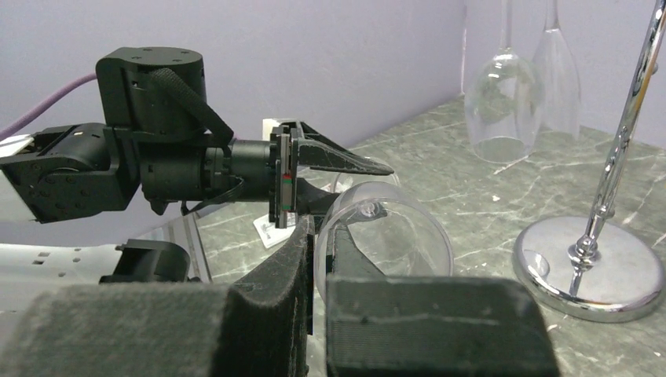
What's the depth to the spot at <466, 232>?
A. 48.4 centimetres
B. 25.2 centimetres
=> A
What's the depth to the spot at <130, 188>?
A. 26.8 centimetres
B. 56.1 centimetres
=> A
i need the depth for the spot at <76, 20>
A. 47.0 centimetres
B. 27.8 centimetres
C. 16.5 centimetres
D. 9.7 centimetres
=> A
